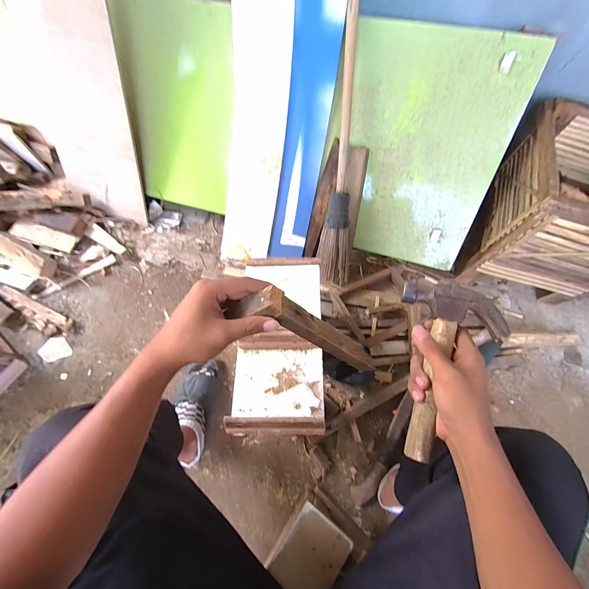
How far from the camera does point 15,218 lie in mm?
1117

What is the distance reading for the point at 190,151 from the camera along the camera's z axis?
3.336 ft

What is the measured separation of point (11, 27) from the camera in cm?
90.0

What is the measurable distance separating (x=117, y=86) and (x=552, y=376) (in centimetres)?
154.5

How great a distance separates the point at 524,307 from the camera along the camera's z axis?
2.977ft

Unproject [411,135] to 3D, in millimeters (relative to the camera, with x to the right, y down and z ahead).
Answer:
(320, -434, 761)

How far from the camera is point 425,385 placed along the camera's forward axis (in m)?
0.331

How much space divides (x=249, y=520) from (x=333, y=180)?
3.143 feet

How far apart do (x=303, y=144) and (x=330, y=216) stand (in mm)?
236

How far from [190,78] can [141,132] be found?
0.264m

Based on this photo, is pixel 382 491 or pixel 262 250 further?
pixel 262 250

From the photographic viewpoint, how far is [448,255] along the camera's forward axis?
2.838ft

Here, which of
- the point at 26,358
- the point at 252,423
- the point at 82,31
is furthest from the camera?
the point at 26,358

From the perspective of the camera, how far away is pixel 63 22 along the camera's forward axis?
78.7 cm

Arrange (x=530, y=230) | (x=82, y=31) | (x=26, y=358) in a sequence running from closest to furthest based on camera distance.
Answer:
(x=530, y=230)
(x=82, y=31)
(x=26, y=358)

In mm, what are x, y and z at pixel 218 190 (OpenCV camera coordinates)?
(-289, -398, 1062)

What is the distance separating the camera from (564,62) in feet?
2.292

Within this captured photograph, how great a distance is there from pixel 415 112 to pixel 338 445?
0.919 m

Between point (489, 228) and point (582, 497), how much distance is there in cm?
71.1

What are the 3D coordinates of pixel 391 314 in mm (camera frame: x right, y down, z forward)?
(313, 65, 896)

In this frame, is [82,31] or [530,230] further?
[82,31]

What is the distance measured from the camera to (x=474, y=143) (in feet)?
2.380

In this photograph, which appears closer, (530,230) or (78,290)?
(530,230)
